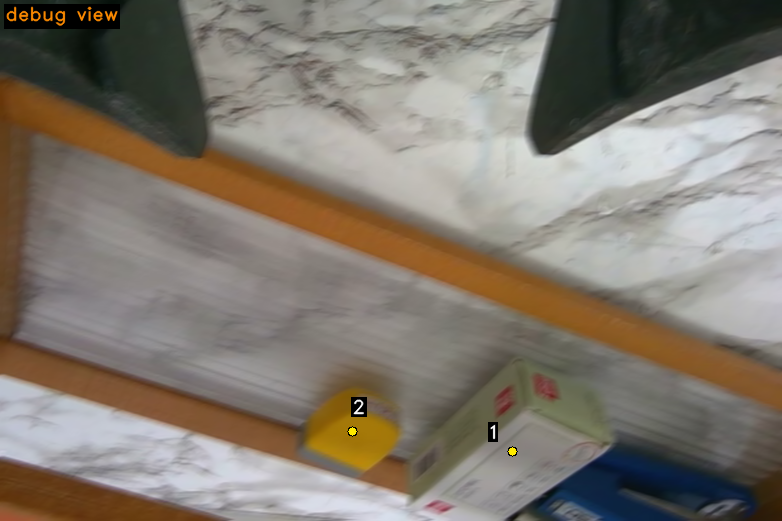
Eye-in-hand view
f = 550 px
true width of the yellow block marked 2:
4.7 cm
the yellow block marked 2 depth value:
29.7 cm
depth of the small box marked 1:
27.2 cm
